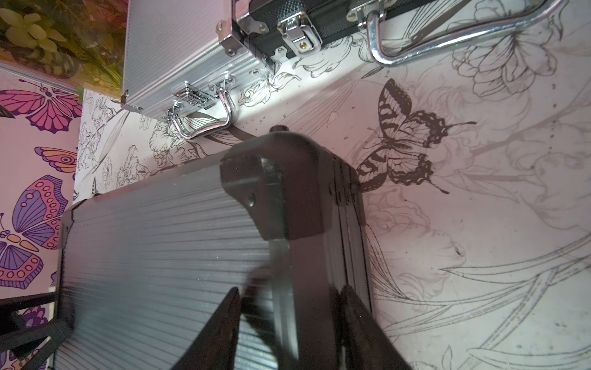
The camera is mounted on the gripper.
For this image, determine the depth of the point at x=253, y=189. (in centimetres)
about 8cm
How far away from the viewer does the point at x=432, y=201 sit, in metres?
about 0.14m
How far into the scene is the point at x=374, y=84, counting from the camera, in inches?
about 7in
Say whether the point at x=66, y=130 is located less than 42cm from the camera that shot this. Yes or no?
no
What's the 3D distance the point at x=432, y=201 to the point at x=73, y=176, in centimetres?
about 87cm
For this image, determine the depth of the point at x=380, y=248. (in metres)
about 0.16m
